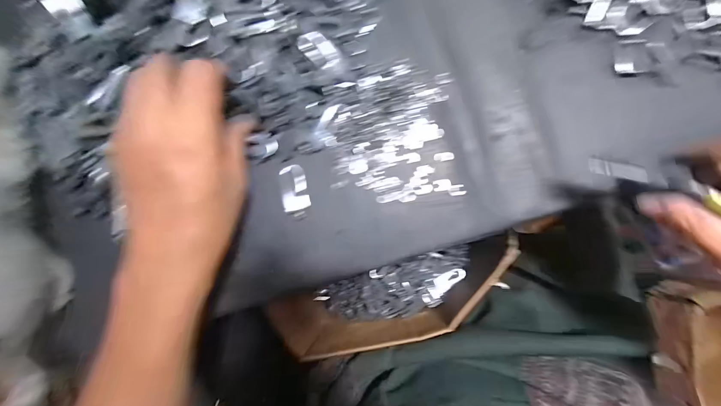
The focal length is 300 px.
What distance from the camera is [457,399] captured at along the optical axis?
293 mm

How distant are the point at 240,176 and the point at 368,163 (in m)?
0.097

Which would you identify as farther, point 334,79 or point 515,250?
point 515,250

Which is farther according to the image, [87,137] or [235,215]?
[87,137]

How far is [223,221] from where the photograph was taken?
194 mm

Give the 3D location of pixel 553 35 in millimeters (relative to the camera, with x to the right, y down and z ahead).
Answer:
(150, -130, 235)

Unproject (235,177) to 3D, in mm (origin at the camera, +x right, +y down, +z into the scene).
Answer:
(-85, -17, 205)

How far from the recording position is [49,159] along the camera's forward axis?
24.9 cm

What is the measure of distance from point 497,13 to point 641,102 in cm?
12.6

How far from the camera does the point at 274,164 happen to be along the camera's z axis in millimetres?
245

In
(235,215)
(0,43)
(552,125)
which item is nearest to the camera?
(235,215)

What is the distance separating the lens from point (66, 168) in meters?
0.256

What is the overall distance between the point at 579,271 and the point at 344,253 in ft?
0.860

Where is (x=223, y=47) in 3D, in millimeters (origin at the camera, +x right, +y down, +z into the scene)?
(-100, -113, 221)

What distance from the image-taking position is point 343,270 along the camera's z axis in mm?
246

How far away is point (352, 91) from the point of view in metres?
0.241

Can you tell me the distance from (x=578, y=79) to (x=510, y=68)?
0.050 metres

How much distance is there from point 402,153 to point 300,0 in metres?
0.138

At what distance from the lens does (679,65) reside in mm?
223

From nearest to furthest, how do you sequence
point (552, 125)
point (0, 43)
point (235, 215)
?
point (235, 215)
point (552, 125)
point (0, 43)

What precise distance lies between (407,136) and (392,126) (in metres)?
0.014

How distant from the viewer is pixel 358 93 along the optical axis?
0.791 ft
